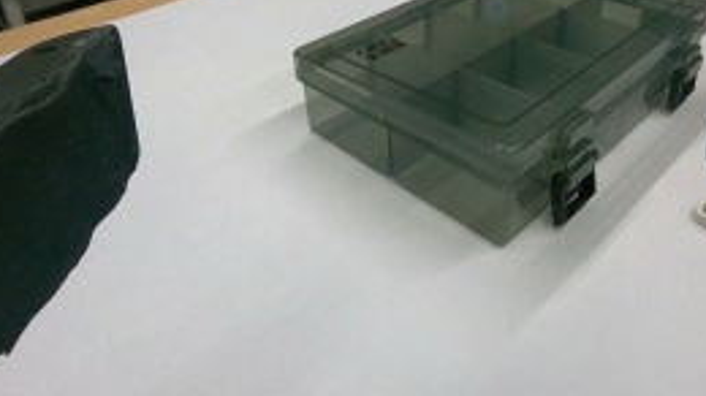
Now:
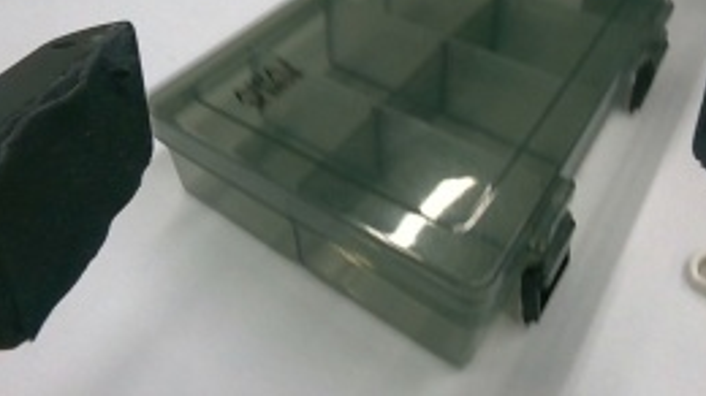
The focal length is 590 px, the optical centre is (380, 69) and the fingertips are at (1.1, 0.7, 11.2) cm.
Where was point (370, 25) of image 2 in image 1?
[460, 25]
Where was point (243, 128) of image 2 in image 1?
[360, 68]
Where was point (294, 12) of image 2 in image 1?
[404, 13]
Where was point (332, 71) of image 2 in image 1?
[427, 47]
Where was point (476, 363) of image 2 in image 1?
[514, 245]
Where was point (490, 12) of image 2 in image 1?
[555, 24]
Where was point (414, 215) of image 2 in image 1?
[474, 118]
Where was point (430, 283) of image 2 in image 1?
[480, 156]
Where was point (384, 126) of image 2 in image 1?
[461, 78]
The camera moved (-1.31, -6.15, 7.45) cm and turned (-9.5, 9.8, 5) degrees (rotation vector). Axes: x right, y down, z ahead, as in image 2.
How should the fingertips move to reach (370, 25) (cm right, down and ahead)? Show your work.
In image 1: (460, 25)
Lens distortion: small
Without the rotation = (460, 25) rotated by (9.5, -9.8, -5) degrees = (351, -77)
Shift in y = -77 − 25 = -102 px
Pixels from centre = -77 − 69 = -146 px
Depth = (focal length × move down − pixels from centre × move ahead) ÷ shift = (590 × (-6.15) − (-146) × 7.45) ÷ (-102) = (-3628.5 − (-1087.7)) ÷ (-102) = -2540.8 ÷ (-102) = 24.9 cm
Right of the camera = (x − centre x) × depth ÷ focal length = (370 − 380) × 24.9 ÷ 590 = -0.4 cm
Down from the camera = (y − centre y) × depth ÷ focal length = (25 − 69) × 24.9 ÷ 590 = -1.9 cm
Offset = (right, down, depth) − fingertips = (-0.4, -1.9, 24.9) − (1.1, 0.7, 11.2) = (-1.5, -2.6, 13.7) cm
Is that point where the fingertips would close? no
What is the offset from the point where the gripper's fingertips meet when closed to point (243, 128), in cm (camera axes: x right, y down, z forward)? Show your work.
In image 1: (360, 68)
Lens distortion: small
Without the rotation = (360, 68) rotated by (9.5, -9.8, -5) degrees = (252, -26)
Shift in y = -26 − 128 = -154 px
Pixels from centre = -26 − 69 = -95 px
Depth = (focal length × move down − pixels from centre × move ahead) ÷ shift = (590 × (-6.15) − (-95) × 7.45) ÷ (-154) = (-3628.5 − (-707.75)) ÷ (-154) = -2920.75 ÷ (-154) = 19.0 cm
Right of the camera = (x − centre x) × depth ÷ focal length = (243 − 380) × 19.0 ÷ 590 = -4.4 cm
Down from the camera = (y − centre y) × depth ÷ focal length = (128 − 69) × 19.0 ÷ 590 = 1.9 cm
Offset = (right, down, depth) − fingertips = (-4.4, 1.9, 19.0) − (1.1, 0.7, 11.2) = (-5.5, 1.2, 7.8) cm
Is that point where the fingertips would close? no
